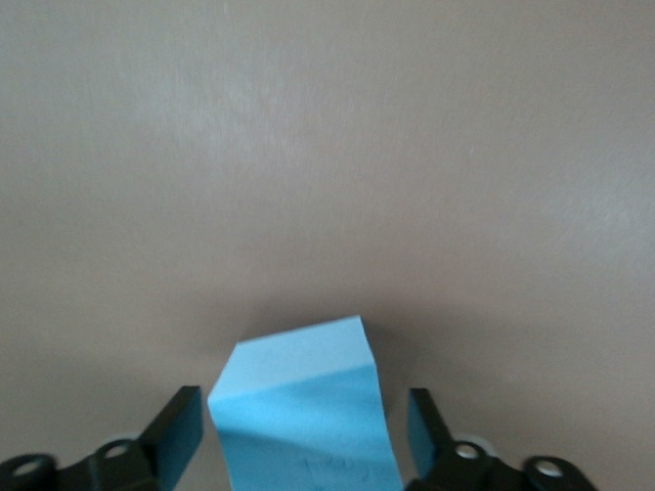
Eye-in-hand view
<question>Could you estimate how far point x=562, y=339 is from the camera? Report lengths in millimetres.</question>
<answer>196 millimetres</answer>
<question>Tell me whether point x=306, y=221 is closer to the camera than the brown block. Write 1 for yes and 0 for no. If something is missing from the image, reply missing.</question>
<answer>missing</answer>
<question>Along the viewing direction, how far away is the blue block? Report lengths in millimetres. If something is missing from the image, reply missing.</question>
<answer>139 millimetres</answer>
